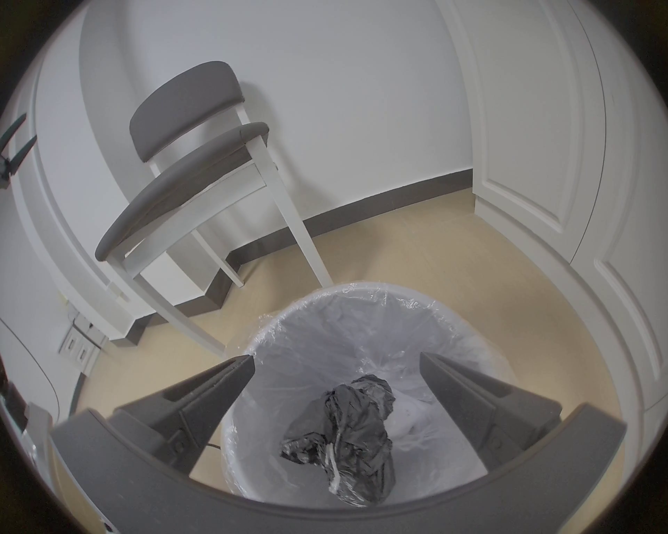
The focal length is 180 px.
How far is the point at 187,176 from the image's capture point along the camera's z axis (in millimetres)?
182

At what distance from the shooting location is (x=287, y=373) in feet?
0.616

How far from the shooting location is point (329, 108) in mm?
496

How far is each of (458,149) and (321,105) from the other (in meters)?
0.589

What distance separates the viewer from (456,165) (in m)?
0.639

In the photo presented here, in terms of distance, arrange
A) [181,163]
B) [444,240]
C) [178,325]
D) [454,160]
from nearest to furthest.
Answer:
[181,163] → [178,325] → [444,240] → [454,160]

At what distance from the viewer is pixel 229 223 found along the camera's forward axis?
0.729 m

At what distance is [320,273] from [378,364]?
21.9 centimetres

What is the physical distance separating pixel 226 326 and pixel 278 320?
1.724 ft

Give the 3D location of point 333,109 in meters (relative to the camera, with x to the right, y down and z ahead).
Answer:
(-0.005, -0.550, 0.499)

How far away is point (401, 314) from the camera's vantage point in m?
0.168

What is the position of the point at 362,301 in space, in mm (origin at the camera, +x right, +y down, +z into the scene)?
(29, 36, 188)

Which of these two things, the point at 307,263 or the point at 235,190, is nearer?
the point at 235,190

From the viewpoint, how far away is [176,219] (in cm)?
21.7

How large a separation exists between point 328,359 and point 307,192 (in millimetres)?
644

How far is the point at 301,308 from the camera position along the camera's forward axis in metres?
0.200

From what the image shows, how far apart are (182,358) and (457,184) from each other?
138.6cm

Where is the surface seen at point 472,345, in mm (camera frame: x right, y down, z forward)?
(105, 59, 110)

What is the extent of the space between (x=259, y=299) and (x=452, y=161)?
0.974 m

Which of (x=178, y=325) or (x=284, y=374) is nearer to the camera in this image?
(x=284, y=374)

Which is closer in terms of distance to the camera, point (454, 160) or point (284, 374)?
point (284, 374)

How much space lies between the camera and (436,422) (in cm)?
13.0

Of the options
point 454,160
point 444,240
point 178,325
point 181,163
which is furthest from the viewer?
point 454,160
